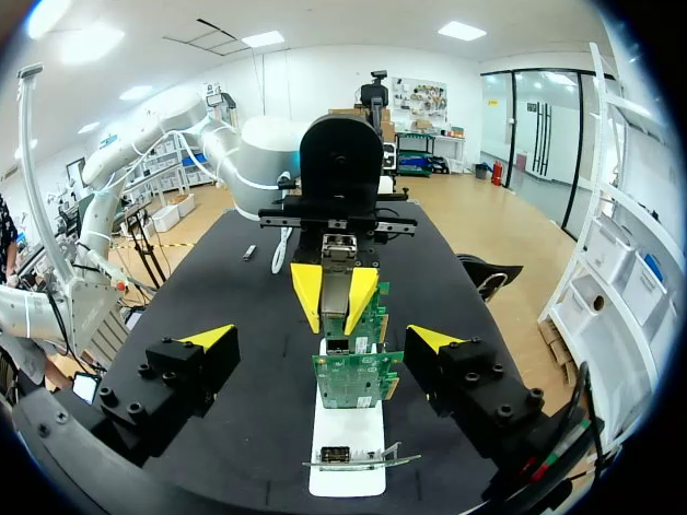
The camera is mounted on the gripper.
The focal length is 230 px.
Which would the camera see as farther away: the surface at [218, 240] or the surface at [441, 167]? Answer: It's the surface at [441, 167].
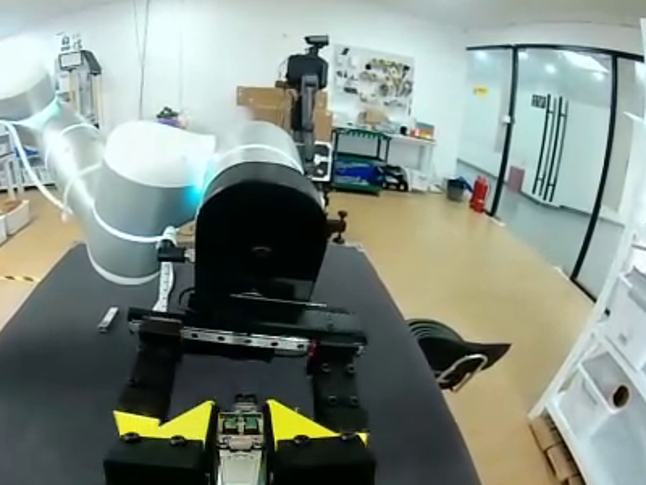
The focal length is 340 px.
Which would the camera see as farther away: the surface at [247, 25] or the surface at [0, 223]? Answer: It's the surface at [247, 25].
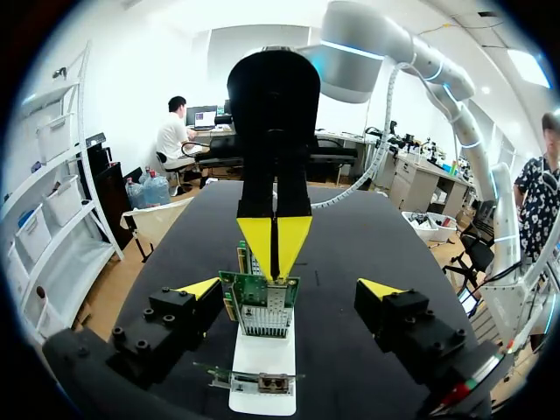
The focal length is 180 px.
Which would the camera see as farther away: the surface at [368, 154] or the surface at [233, 281]? Answer: It's the surface at [368, 154].
